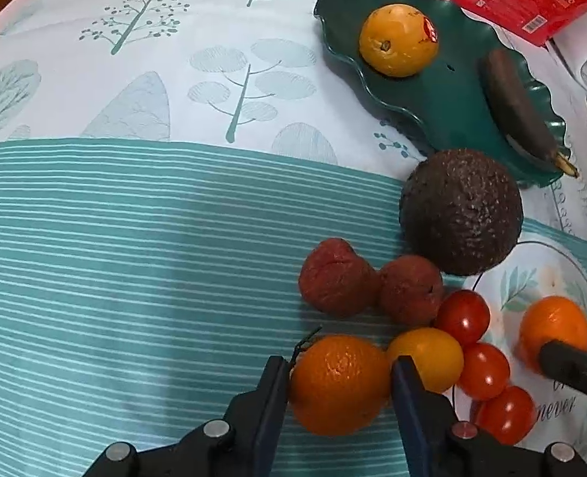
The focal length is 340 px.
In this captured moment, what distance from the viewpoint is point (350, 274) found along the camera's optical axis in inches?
4.93

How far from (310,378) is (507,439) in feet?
0.36

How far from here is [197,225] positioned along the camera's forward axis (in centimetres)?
14.9

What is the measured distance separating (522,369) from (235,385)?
0.16 meters

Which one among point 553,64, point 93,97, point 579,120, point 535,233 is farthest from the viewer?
point 553,64

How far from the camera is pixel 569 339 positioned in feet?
0.39

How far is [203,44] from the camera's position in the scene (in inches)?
7.69

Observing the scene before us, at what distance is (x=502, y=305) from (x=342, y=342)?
0.409 ft

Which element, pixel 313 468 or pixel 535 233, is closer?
pixel 313 468

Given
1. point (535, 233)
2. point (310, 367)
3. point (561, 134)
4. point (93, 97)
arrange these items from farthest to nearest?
point (561, 134) > point (535, 233) > point (93, 97) > point (310, 367)

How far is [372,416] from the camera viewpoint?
101 millimetres

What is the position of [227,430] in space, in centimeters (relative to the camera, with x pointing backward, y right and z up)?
(-6.9, -1.7, -4.4)

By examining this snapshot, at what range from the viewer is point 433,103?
209mm

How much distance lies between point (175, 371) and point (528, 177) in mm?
238

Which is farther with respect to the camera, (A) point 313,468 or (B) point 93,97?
(B) point 93,97

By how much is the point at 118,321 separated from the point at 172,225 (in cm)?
4.9

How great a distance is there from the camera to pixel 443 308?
13.9cm

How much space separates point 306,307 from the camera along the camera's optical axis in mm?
145

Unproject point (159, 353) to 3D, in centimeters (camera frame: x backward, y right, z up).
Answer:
(-12.6, -5.7, -4.5)

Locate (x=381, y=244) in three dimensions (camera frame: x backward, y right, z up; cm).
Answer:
(-16.4, 4.4, -0.3)

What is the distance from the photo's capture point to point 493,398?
4.98 inches

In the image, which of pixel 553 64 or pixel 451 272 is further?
pixel 553 64

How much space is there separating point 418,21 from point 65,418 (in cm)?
28.0
